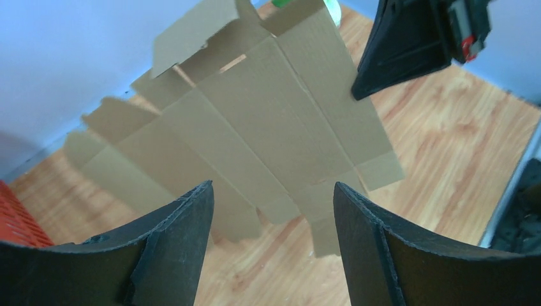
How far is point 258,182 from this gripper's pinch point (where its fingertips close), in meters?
0.19

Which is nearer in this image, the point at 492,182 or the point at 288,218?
the point at 288,218

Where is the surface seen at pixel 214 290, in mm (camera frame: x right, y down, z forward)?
(-95, 211, 428)

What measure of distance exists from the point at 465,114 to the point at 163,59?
0.63 metres

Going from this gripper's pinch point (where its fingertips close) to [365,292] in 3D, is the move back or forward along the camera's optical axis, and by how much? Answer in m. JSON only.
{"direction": "back", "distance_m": 0.052}

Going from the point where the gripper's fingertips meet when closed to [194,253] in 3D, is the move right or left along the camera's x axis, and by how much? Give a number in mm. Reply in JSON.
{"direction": "left", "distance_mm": 32}

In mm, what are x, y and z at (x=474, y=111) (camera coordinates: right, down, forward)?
(440, -98, 603)

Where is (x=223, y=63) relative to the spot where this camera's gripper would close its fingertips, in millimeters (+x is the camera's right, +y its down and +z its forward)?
(-43, -96, 85)

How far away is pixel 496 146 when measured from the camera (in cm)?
56.2

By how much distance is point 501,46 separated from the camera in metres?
0.63

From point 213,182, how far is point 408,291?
28.3 cm

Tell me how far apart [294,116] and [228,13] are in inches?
4.49

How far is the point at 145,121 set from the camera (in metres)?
0.27

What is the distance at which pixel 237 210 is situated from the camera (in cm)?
37.1

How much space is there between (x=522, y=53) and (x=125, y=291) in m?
0.85

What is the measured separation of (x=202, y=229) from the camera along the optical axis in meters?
0.13

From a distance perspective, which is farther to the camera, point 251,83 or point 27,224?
point 27,224

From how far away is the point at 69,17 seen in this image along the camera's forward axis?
447 millimetres

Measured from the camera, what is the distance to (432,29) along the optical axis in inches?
8.14

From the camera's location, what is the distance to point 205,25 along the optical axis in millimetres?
198

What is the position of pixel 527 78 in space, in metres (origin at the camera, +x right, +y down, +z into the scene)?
(0.594, -0.183, 0.642)

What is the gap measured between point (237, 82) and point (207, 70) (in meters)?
0.03

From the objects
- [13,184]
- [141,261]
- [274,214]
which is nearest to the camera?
[141,261]

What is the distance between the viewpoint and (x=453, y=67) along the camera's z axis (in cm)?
66.1

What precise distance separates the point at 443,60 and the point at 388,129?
0.37m

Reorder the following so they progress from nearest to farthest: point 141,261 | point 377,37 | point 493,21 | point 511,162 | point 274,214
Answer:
point 141,261 → point 377,37 → point 274,214 → point 511,162 → point 493,21

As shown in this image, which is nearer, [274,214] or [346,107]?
[346,107]
